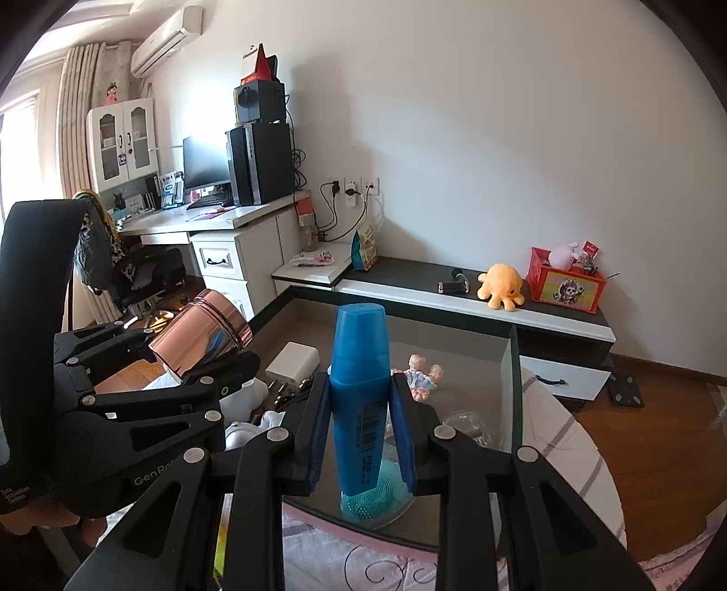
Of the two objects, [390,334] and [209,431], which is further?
[390,334]

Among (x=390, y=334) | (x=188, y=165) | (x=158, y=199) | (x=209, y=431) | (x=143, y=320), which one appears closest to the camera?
(x=209, y=431)

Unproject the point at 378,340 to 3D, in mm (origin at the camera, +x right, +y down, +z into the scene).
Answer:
(7, 11, 102)

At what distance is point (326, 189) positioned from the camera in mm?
1284

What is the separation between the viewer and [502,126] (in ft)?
2.82

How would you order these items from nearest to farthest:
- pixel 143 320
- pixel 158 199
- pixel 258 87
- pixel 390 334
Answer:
pixel 390 334
pixel 258 87
pixel 143 320
pixel 158 199

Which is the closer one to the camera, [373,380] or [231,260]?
[373,380]

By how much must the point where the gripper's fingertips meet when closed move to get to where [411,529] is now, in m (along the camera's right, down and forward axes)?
(0.038, 0.123, 0.027)

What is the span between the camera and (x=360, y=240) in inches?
46.04

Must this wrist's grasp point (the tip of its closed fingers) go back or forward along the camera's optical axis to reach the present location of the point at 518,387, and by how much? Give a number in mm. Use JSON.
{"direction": "forward", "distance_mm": 77}

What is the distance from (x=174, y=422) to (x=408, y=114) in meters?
1.29

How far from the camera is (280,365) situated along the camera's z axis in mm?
281

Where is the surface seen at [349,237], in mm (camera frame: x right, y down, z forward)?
(-45, -365, 1366)

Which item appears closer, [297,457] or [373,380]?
[297,457]

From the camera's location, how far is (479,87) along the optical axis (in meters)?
0.80

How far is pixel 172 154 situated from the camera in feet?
5.07

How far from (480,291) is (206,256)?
3.726 ft

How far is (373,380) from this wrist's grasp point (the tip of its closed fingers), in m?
0.03

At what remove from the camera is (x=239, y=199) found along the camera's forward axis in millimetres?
1098

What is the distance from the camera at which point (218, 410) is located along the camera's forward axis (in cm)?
11.5

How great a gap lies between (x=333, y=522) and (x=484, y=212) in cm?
124.3

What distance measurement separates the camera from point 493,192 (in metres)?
1.02

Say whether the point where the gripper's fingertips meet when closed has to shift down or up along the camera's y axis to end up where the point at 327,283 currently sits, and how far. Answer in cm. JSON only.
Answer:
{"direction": "up", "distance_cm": 14.7}

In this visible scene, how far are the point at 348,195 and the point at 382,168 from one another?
0.21m

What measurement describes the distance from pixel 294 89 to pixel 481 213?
43.58 inches

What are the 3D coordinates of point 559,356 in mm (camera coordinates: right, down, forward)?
(772, 174, 866)

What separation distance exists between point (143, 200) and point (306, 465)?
2605 millimetres
